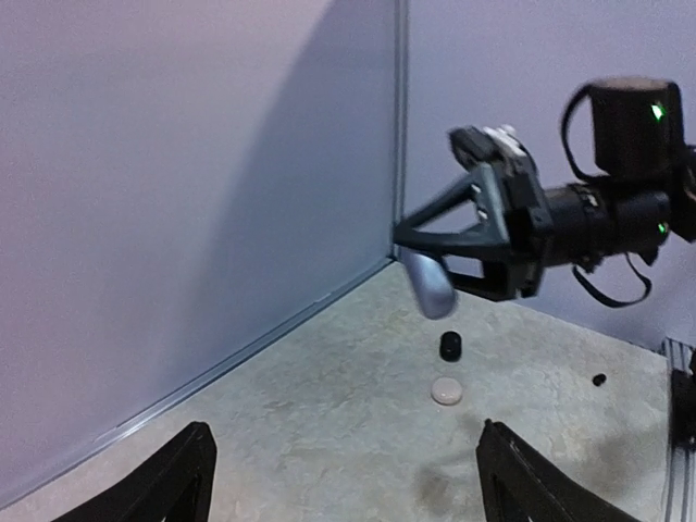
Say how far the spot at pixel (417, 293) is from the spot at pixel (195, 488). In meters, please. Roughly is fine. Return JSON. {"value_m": 0.19}
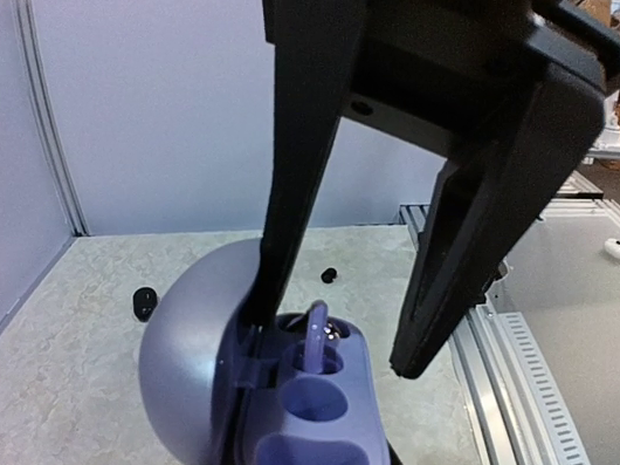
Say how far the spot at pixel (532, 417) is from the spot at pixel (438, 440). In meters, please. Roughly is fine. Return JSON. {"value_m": 0.12}
